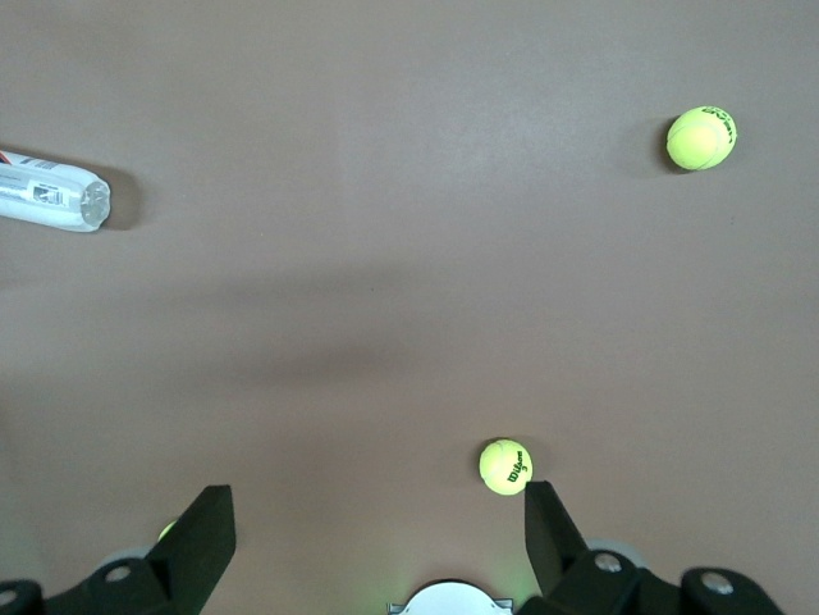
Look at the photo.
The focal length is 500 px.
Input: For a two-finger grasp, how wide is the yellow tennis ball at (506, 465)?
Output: 2.6 inches
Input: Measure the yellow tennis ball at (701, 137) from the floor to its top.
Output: 2.4 inches
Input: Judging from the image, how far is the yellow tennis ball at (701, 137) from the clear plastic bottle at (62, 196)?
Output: 28.1 inches
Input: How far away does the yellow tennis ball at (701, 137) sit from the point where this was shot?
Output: 20.8 inches
